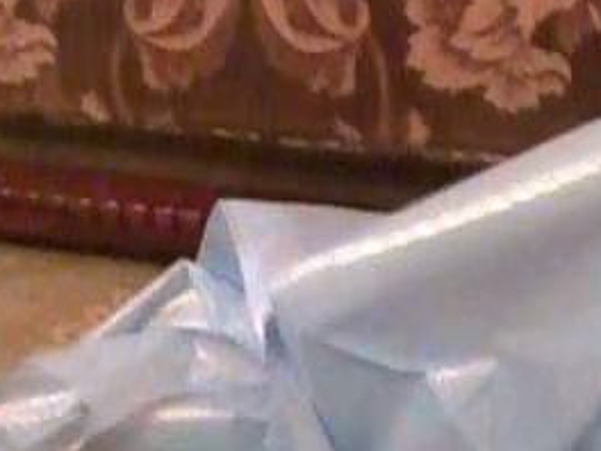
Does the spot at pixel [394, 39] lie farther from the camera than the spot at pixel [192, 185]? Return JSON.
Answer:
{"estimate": false}
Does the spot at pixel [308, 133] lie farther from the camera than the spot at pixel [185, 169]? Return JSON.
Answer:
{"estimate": false}
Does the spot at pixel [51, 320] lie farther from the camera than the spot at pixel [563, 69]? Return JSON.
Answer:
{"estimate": true}
